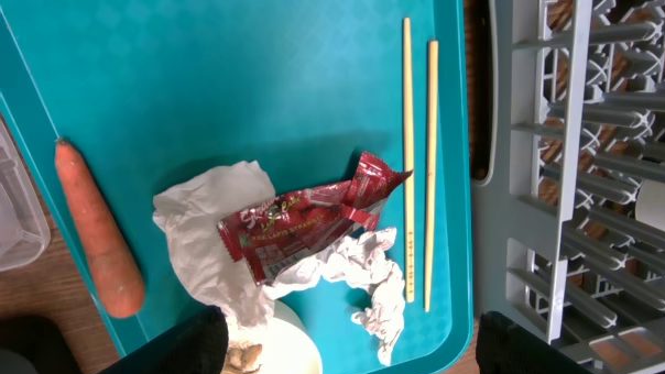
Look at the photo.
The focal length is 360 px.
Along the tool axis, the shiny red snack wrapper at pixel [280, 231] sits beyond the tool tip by 5.7 in.
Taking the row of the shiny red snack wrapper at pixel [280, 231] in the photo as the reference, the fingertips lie below it.
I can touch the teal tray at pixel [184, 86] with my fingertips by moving 4.5 in left, 1.4 in up and 7.0 in forward.
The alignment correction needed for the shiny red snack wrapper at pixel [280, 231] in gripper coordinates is 2.0 in left and 2.3 in down.
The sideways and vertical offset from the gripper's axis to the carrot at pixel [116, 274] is 6.5 in left and 3.3 in down.
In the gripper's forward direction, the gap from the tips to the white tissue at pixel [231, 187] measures 6.4 in.
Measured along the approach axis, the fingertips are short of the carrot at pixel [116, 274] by 5.0 in.
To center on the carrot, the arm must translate left.
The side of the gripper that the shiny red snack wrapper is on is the left.
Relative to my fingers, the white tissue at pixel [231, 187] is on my left.
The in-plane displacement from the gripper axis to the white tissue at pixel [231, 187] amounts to 3.4 in left and 1.3 in down.
